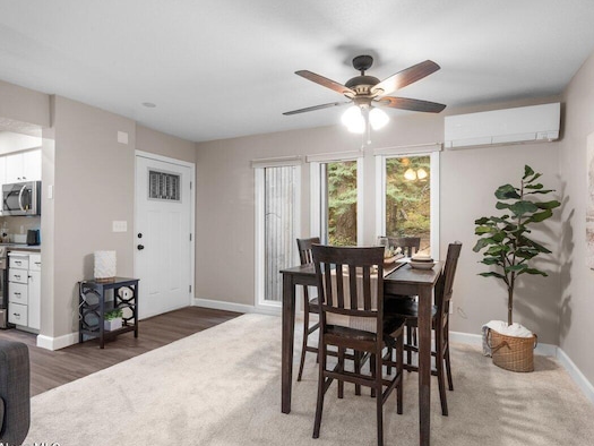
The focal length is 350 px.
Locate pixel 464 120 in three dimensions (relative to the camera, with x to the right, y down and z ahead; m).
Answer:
(1.71, -1.05, 3.53)

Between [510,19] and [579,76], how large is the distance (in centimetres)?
113

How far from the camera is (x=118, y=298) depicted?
4.03 m

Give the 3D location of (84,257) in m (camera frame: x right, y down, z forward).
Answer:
(-2.27, 0.37, 3.79)

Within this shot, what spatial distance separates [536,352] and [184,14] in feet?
13.5

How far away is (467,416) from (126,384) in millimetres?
2453

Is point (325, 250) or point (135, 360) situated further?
point (135, 360)

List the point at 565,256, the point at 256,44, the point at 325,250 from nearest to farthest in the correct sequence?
the point at 325,250, the point at 256,44, the point at 565,256

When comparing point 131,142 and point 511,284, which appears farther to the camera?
point 131,142

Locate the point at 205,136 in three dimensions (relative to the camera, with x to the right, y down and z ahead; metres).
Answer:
(-1.30, -1.23, 5.04)

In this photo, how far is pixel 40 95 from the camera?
11.4 ft

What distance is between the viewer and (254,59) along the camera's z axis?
272 centimetres

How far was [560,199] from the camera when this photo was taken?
322 cm

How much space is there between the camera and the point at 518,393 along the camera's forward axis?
97.9 inches

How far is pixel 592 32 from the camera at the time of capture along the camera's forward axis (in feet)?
7.34

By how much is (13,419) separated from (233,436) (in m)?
1.06

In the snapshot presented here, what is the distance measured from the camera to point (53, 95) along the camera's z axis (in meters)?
3.53

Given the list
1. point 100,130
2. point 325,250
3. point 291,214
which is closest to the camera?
point 325,250

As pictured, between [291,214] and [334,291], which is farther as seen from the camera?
[291,214]

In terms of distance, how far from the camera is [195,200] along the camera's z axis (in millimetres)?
5370

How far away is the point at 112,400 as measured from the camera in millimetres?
2450

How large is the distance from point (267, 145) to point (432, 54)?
2653 mm

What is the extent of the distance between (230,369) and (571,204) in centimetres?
324
